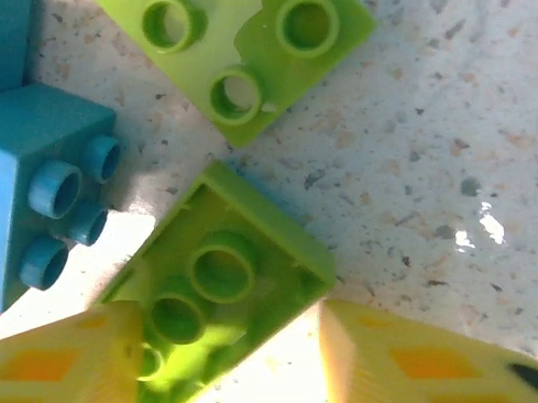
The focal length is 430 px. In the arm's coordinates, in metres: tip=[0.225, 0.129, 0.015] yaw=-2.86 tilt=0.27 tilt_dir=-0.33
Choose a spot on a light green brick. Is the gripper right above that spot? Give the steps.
Light green brick: at (222, 268)
Where the gripper would land: (230, 320)
Offset right in the picture ≈ -0.001 m
Offset up in the picture ≈ 0.015 m
Picture right, in the arm's axes = (cos(yaw), sin(yaw)) = (cos(-2.86), sin(-2.86)) = (-0.961, -0.278)
Picture up, in the arm's axes = (-sin(yaw), cos(yaw)) = (0.278, -0.961)
Move = offset right × picture right + offset up × picture up = -0.001 × (-0.961, -0.278) + 0.015 × (0.278, -0.961) = (0.005, -0.014) m
Target = tip + move = (0.225, 0.129) + (0.005, -0.014) = (0.230, 0.115) m
Length of the move = √(0.005² + (-0.014)²) = 0.015 m
Lined up (within 0.02 m)? 0.015 < 0.02, so yes
